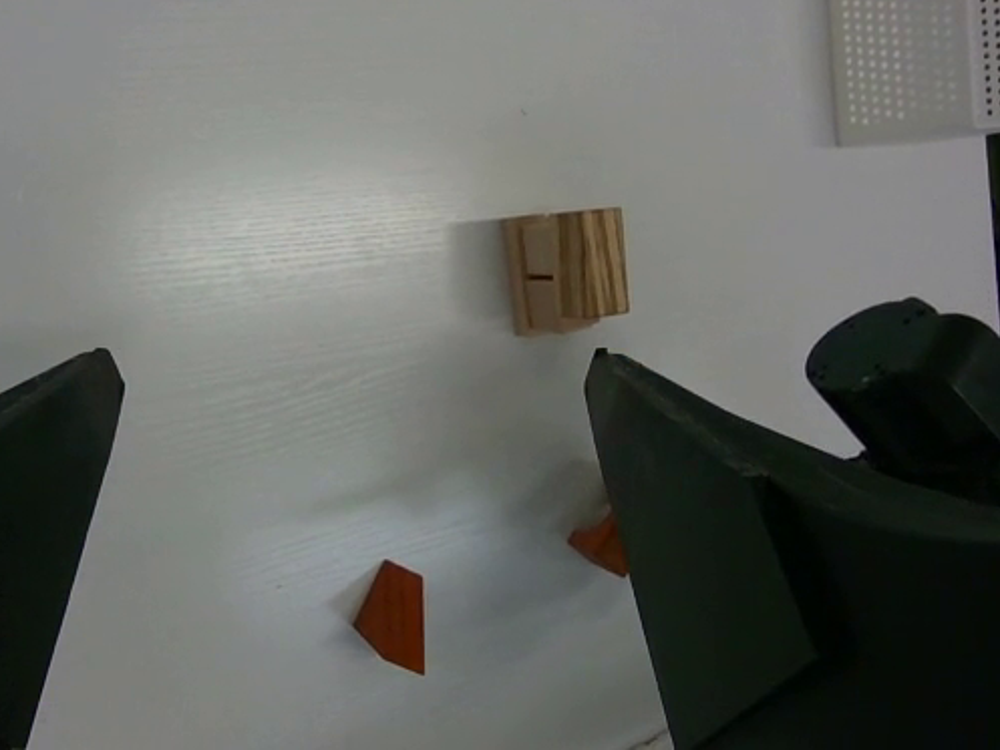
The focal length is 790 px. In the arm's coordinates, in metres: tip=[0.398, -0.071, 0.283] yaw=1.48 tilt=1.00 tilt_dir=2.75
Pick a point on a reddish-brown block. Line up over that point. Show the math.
Reddish-brown block: at (391, 618)
Going straight down, the gripper lands at: (139, 337)
Gap right in the picture ≈ 0.134 m
Gap up in the picture ≈ -0.158 m
Picture right, in the arm's axes = (cos(yaw), sin(yaw)) = (cos(1.48), sin(1.48)) = (0.091, 0.996)
Picture up, in the arm's axes = (-sin(yaw), cos(yaw)) = (-0.996, 0.091)
Move = gap right × picture right + gap up × picture up = 0.134 × (0.091, 0.996) + (-0.158) × (-0.996, 0.091) = (0.170, 0.119) m
New position = tip + move = (0.398, -0.071) + (0.170, 0.119) = (0.568, 0.048) m
Length of the move = √(0.170² + 0.119²) = 0.208 m
Lined up already (within 0.02 m)? 0.208 ≥ 0.02, so no
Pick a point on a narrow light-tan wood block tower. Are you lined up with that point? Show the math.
Narrow light-tan wood block tower: at (566, 258)
Going straight down, the gripper lands at: (139, 337)
Gap right in the picture ≈ 0.224 m
Gap up in the picture ≈ 0.041 m
Picture right, in the arm's axes = (cos(yaw), sin(yaw)) = (cos(1.48), sin(1.48)) = (0.091, 0.996)
Picture up, in the arm's axes = (-sin(yaw), cos(yaw)) = (-0.996, 0.091)
Move = gap right × picture right + gap up × picture up = 0.224 × (0.091, 0.996) + 0.041 × (-0.996, 0.091) = (-0.020, 0.227) m
New position = tip + move = (0.398, -0.071) + (-0.020, 0.227) = (0.378, 0.156) m
Length of the move = √((-0.020)² + 0.227²) = 0.228 m
Lined up (within 0.02 m)? 0.228 ≥ 0.02, so no
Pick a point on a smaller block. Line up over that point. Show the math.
Smaller block: at (598, 543)
Going straight down, the gripper lands at: (139, 337)
Gap right in the picture ≈ 0.285 m
Gap up in the picture ≈ -0.138 m
Picture right, in the arm's axes = (cos(yaw), sin(yaw)) = (cos(1.48), sin(1.48)) = (0.091, 0.996)
Picture up, in the arm's axes = (-sin(yaw), cos(yaw)) = (-0.996, 0.091)
Move = gap right × picture right + gap up × picture up = 0.285 × (0.091, 0.996) + (-0.138) × (-0.996, 0.091) = (0.163, 0.271) m
New position = tip + move = (0.398, -0.071) + (0.163, 0.271) = (0.561, 0.200) m
Length of the move = √(0.163² + 0.271²) = 0.316 m
Lined up already (within 0.02 m)? 0.316 ≥ 0.02, so no
